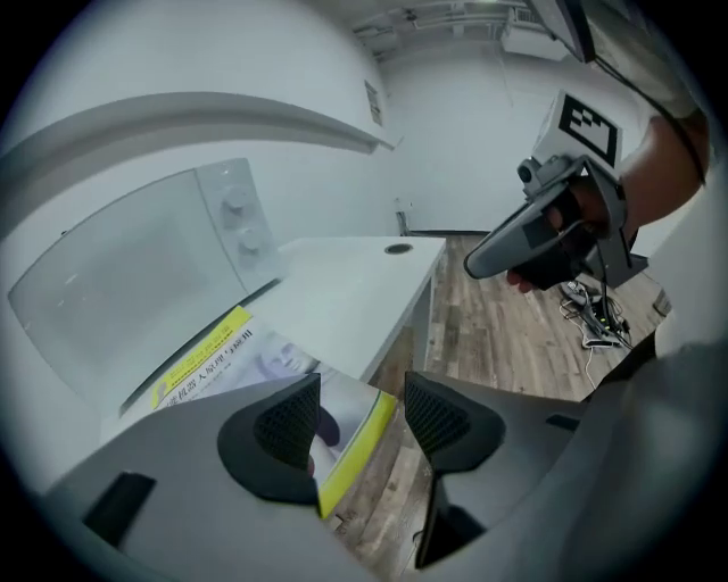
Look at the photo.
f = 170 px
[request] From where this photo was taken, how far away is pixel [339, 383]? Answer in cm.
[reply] approximately 12.7 cm
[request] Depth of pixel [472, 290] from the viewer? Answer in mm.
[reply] approximately 1409 mm
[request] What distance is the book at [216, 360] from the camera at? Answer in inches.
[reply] approximately 6.2 in
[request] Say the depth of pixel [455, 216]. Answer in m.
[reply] approximately 2.390 m
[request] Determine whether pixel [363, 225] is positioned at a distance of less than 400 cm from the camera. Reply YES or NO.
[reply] YES
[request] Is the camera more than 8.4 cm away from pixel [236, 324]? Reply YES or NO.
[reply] YES
